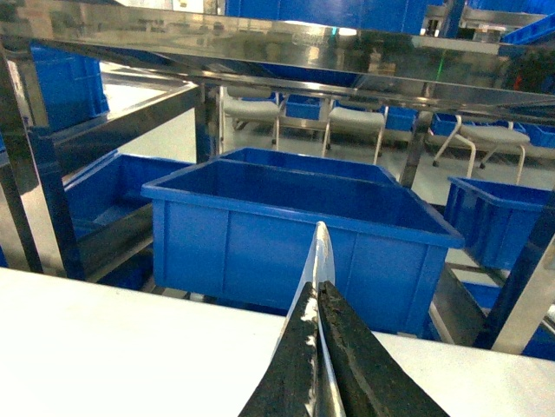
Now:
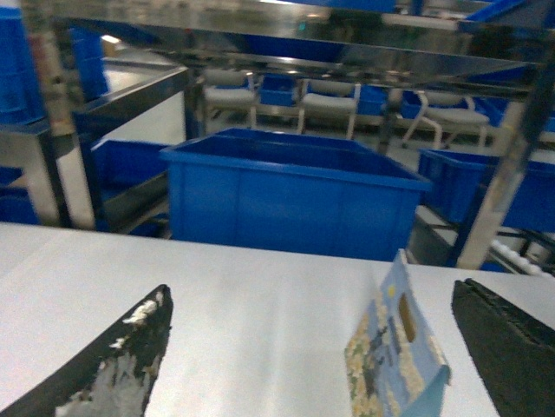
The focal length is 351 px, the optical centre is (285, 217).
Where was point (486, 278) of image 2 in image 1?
[528, 369]
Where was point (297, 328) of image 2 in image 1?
out of view
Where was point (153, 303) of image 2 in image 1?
on the gripper
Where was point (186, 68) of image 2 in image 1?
[197, 85]
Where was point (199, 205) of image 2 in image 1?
[184, 249]
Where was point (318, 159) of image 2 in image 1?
[333, 190]
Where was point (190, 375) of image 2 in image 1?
out of view
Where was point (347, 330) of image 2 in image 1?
out of view
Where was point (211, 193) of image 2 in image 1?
[198, 236]
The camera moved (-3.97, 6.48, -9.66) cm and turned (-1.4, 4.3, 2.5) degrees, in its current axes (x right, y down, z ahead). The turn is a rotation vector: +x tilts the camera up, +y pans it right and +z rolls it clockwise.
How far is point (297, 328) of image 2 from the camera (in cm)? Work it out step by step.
Same point in image 1: out of view, so can't triangulate
Estimated depth ≈ 43.6 cm
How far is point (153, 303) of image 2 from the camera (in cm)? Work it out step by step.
Same point in image 1: it moves with the camera, so can't triangulate
Estimated depth ≈ 8.6 cm
